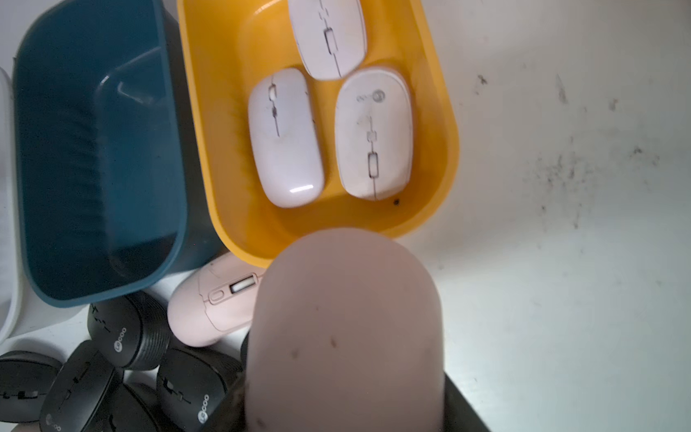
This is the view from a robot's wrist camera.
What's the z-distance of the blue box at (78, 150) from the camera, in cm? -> Around 27.6 centimetres.
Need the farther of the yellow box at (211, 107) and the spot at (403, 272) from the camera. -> I think the yellow box at (211, 107).
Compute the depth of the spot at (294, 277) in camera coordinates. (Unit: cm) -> That's 7.5 centimetres.
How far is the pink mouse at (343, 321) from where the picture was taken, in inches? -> It's roughly 2.7 inches from the lens.
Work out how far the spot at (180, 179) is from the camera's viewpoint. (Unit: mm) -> Looks like 192 millimetres.
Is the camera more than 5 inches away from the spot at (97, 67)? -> Yes.
